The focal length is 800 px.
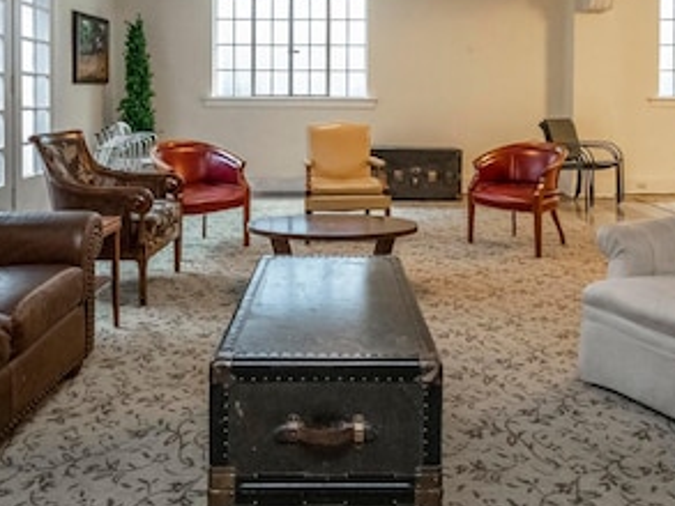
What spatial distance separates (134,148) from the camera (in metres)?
8.11

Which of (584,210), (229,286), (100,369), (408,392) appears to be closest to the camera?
(408,392)

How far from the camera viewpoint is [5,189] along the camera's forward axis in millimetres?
6158

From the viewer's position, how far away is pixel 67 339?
3155 millimetres

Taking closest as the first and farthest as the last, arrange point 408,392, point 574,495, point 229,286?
point 408,392
point 574,495
point 229,286

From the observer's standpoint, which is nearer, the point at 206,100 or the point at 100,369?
the point at 100,369

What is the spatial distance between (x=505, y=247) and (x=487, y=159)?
2.51 ft

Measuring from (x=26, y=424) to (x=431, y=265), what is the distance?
3.10 meters

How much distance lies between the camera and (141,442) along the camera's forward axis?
108 inches

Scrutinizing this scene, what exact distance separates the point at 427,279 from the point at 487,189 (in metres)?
1.42

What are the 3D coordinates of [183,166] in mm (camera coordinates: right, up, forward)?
(-1218, 694, 6240)

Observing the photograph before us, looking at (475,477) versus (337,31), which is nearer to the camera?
(475,477)

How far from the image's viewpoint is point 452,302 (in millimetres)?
4495

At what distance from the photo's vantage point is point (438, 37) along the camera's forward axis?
8.64m

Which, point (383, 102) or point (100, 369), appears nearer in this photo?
point (100, 369)

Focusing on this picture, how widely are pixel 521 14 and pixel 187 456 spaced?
7235 millimetres

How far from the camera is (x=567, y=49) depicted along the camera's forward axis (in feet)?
28.0

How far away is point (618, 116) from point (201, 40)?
4751mm

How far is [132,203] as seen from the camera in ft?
13.9

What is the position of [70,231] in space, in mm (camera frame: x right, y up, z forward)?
(-1101, 99, 3293)

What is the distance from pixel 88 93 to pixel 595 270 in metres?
5.20

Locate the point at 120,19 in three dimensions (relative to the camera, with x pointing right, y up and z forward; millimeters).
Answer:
(-2379, 2575, 8505)

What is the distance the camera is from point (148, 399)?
10.2 ft
